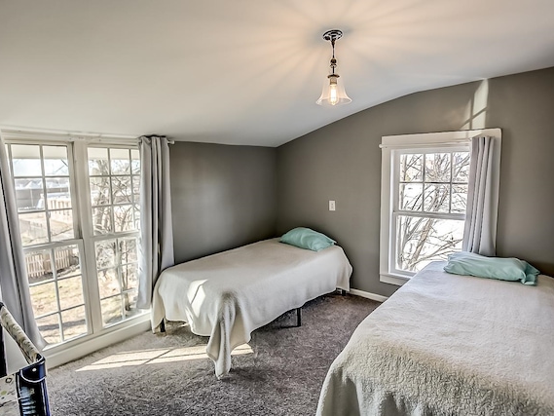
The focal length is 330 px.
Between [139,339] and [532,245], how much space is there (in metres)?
3.51

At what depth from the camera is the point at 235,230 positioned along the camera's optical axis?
395cm

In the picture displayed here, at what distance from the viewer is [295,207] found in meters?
4.30

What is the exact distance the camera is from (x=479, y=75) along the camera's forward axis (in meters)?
2.71

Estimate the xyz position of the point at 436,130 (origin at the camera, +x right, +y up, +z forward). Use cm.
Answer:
(152, 74, 310)

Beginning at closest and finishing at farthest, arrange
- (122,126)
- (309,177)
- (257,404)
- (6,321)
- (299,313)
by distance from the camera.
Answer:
(6,321) → (257,404) → (122,126) → (299,313) → (309,177)

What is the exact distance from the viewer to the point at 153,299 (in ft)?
10.1

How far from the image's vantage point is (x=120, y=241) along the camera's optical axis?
3.04m

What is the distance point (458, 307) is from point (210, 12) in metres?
2.14

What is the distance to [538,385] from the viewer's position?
128 centimetres

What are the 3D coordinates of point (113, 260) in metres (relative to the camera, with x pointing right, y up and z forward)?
(-1.47, -0.47, 3.01)

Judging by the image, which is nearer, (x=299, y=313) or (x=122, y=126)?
(x=122, y=126)

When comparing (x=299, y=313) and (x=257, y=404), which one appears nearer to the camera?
(x=257, y=404)

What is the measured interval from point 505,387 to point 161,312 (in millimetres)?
2685

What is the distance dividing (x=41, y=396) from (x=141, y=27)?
153cm

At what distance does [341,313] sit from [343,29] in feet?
8.63

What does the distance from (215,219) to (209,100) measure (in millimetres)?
1529

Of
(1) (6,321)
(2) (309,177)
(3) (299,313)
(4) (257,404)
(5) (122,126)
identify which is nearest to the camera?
(1) (6,321)

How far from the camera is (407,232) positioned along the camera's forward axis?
3477mm

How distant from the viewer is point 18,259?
2.29 m

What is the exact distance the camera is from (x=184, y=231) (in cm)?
342

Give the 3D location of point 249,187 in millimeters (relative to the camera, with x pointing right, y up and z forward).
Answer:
(-335, 252, 4089)

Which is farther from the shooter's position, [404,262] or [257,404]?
[404,262]
